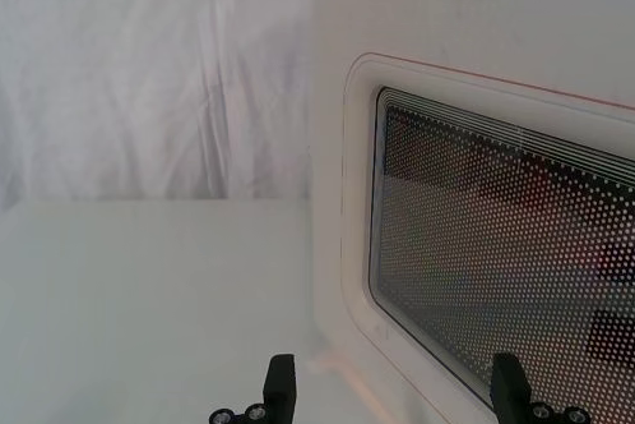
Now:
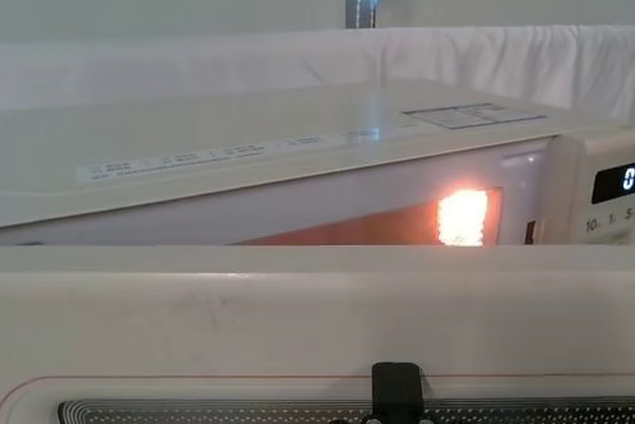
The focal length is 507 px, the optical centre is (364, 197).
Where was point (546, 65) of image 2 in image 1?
out of view
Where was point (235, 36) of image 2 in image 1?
out of view
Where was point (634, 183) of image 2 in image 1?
out of view
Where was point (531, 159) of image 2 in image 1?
out of view
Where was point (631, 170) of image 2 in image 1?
out of view
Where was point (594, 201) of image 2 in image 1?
out of view
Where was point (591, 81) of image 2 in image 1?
out of view
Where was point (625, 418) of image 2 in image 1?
out of view
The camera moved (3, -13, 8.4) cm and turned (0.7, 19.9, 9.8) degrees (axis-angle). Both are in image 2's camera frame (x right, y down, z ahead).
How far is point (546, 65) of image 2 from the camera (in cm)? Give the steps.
Same point in image 1: out of view, so can't triangulate
Depth ≈ 76.2 cm
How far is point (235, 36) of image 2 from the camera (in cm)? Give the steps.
Same point in image 1: out of view, so can't triangulate
Depth ≈ 55.6 cm
